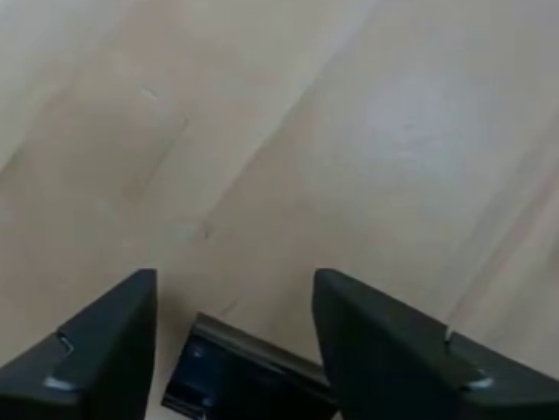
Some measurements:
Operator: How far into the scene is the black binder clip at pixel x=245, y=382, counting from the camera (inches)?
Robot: About 4.2 inches.
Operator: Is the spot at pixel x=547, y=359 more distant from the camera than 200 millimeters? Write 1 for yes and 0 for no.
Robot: 0
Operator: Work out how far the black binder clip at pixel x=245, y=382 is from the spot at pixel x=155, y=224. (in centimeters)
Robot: About 4.0 centimeters.
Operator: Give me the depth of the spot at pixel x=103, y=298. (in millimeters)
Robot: About 83 millimeters.
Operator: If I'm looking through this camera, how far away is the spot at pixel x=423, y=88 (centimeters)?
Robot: About 11.8 centimeters.
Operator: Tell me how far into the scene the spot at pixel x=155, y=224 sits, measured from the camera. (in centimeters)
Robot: About 11.0 centimeters.
